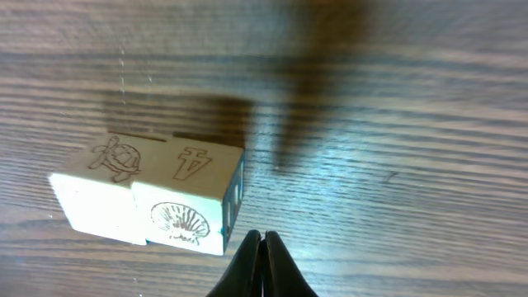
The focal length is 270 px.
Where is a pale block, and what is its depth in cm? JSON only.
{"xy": [187, 188], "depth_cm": 8.5}
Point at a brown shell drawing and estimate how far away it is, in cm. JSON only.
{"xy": [176, 219], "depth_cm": 9.0}
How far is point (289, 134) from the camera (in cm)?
9.9
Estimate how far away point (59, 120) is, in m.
0.115
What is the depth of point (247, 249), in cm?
7.6
